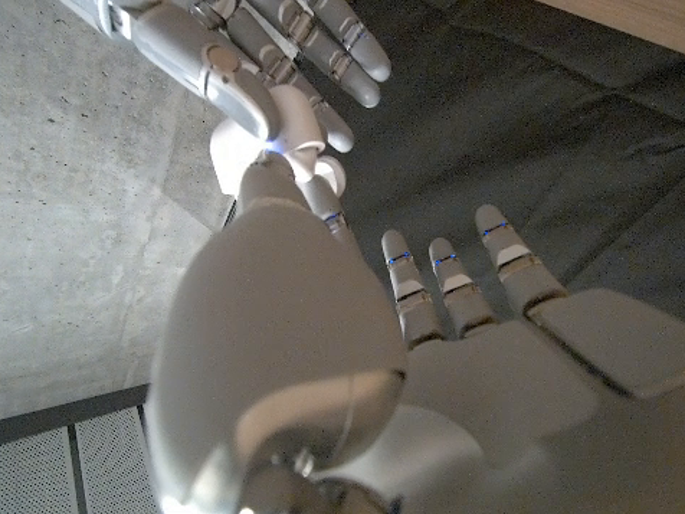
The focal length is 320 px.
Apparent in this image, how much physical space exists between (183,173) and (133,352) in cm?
68.6

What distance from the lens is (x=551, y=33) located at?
1.347ft

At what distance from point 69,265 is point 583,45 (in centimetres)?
117.7

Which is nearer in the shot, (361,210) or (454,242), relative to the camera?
(454,242)

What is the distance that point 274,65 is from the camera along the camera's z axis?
0.189 meters

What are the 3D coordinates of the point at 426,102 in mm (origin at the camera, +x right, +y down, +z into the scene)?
(148, -245, 551)

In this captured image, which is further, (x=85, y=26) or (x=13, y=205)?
(x=13, y=205)

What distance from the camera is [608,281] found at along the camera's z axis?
0.377 m

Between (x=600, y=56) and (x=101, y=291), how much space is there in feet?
4.091

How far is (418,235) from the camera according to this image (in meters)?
0.572

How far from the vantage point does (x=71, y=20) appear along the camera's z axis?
0.643m

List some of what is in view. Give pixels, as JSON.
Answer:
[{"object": "case", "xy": [245, 161]}]

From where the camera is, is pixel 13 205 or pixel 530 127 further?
pixel 13 205

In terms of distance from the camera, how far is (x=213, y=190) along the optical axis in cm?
99.9

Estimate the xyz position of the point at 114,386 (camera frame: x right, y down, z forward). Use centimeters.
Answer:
(-85.6, 45.3, 127.8)

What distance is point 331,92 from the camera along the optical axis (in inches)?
28.76

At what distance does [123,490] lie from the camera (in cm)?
108.7

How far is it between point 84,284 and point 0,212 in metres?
0.257
